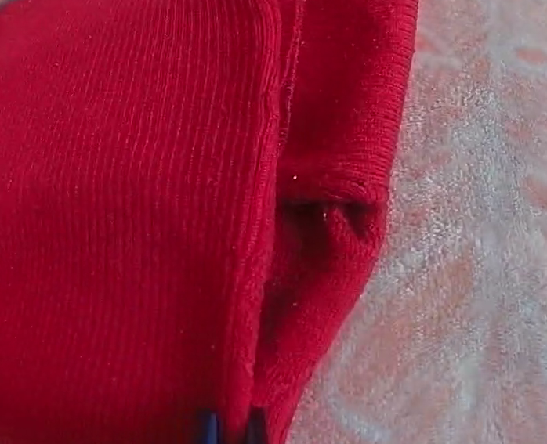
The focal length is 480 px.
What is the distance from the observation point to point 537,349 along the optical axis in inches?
4.38

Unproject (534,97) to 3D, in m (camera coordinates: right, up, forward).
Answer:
(0.084, 0.043, 0.136)

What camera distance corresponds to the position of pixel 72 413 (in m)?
0.134

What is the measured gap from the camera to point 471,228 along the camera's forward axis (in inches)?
5.12

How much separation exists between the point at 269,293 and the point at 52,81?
139 mm

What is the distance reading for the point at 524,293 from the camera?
118 millimetres

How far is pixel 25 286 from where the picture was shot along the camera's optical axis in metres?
0.159

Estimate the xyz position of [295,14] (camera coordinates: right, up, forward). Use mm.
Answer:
(9, 75, 162)

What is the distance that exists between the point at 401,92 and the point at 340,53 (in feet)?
0.078

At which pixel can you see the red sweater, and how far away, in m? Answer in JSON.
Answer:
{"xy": [71, 170], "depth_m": 0.162}

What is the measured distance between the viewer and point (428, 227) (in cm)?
13.5

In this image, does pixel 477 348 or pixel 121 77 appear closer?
pixel 477 348

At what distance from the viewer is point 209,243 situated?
133 millimetres

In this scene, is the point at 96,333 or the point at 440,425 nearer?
the point at 440,425

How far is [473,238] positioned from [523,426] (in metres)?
0.053

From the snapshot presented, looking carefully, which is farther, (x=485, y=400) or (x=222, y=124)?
(x=222, y=124)

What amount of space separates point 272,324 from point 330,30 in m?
0.100

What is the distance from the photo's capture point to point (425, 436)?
113 millimetres
